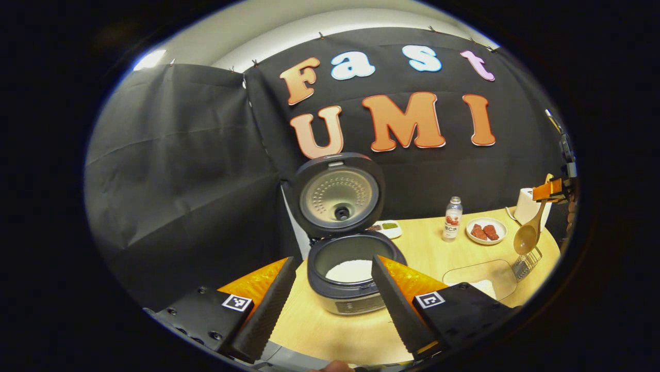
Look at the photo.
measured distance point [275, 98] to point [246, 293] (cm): 119
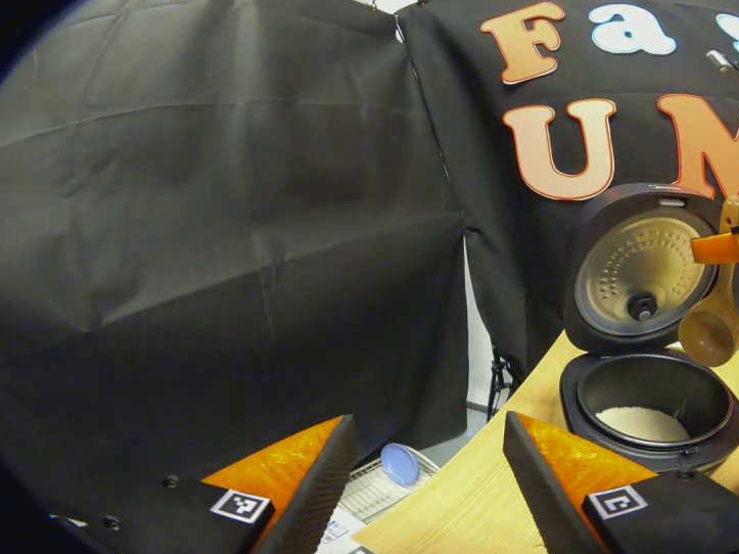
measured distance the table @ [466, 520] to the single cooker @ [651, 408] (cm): 34
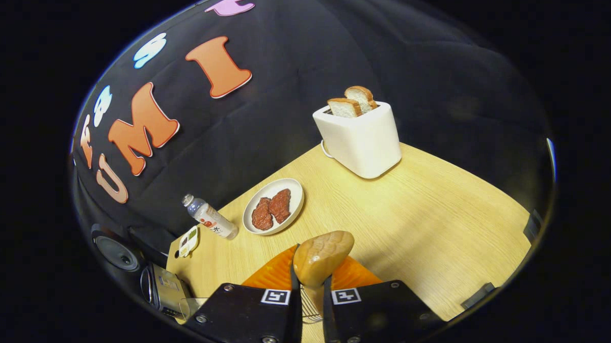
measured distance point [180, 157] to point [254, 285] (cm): 62
